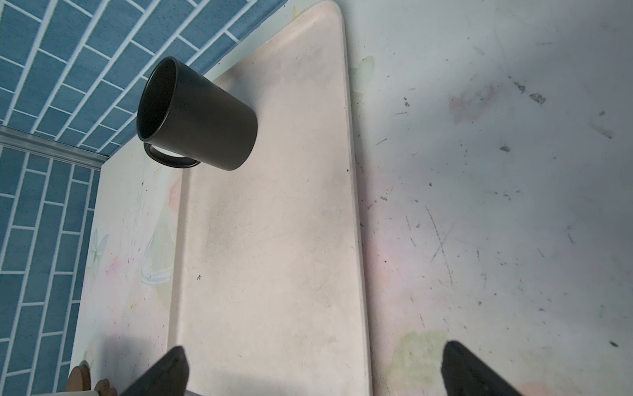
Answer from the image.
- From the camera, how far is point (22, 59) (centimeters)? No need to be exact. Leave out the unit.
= 42
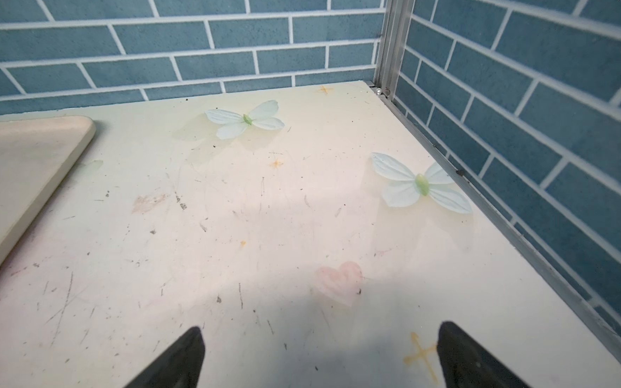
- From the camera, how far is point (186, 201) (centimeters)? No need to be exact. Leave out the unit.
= 24
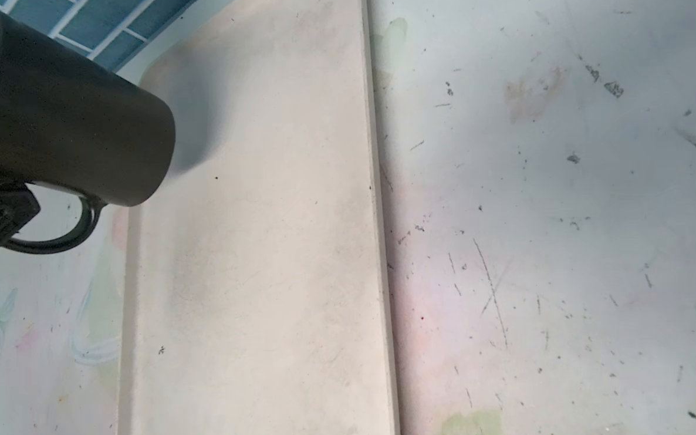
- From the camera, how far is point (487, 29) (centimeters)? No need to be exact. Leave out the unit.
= 21
